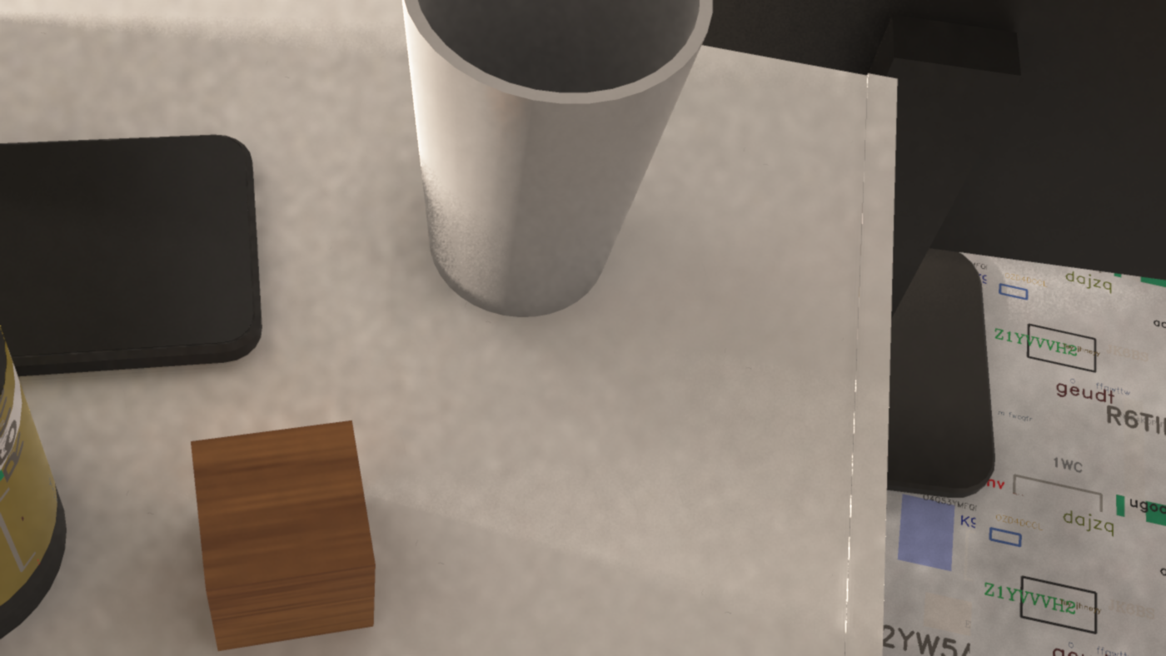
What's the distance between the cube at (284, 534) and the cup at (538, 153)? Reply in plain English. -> The distance is about 101 mm.
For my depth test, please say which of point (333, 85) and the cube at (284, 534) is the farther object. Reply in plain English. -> It would be point (333, 85).
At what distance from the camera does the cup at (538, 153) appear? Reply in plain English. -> Looks like 352 mm.
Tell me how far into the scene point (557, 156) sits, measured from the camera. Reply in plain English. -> That's 353 mm.
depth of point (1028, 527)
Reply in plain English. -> Somewhere near 870 mm.
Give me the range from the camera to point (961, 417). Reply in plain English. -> Close to 891 mm.
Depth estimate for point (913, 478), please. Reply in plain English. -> Somewhere near 866 mm.
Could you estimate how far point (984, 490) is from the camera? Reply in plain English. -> I'd say 879 mm.
